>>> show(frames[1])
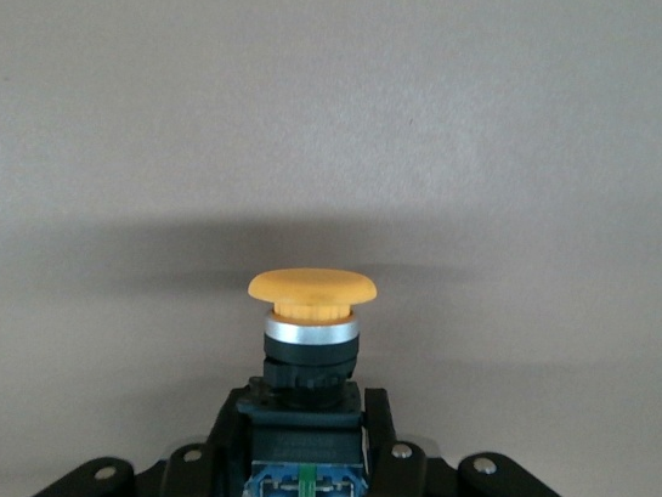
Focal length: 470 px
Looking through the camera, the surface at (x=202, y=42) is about 17.5 cm away.
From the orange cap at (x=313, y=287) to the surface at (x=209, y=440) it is 5.0 cm.
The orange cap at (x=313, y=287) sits 14.0 cm from the camera.
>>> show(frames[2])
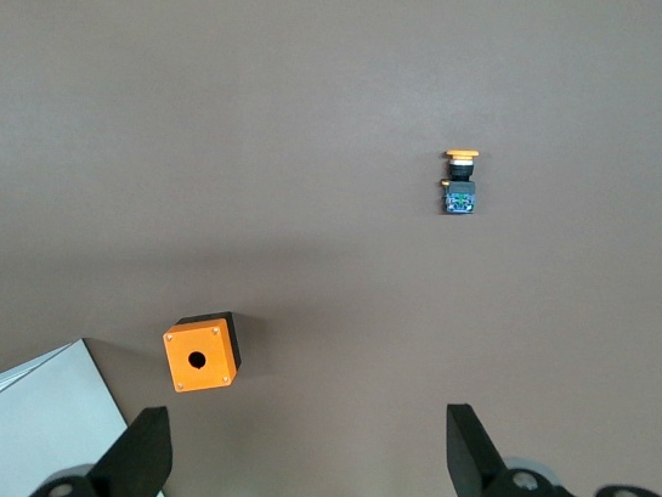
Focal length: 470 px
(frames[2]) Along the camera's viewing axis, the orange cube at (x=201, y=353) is 59.0 cm out.
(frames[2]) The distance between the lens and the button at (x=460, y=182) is 56.9 cm.
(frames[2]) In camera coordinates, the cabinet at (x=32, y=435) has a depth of 49.6 cm.
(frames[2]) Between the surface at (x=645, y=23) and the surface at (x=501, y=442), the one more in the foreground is the surface at (x=645, y=23).
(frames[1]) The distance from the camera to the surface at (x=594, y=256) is 18.3 cm.
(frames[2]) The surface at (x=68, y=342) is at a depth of 64.9 cm.
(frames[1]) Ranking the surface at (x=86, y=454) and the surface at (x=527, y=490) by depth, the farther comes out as the surface at (x=86, y=454).
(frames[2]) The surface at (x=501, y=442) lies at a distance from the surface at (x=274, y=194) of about 46.4 cm.
